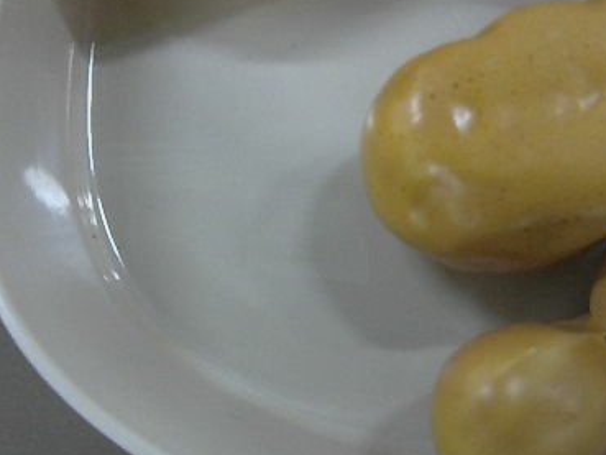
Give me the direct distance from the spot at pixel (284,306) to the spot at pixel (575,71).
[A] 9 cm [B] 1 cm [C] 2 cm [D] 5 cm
A
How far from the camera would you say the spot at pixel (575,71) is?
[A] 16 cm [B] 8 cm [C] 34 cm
A
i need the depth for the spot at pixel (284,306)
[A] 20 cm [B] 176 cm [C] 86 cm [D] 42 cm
A
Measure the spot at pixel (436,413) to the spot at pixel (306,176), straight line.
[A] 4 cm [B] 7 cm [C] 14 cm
B
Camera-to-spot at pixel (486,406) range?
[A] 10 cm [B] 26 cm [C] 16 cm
C
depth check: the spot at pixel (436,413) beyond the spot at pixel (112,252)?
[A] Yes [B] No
B
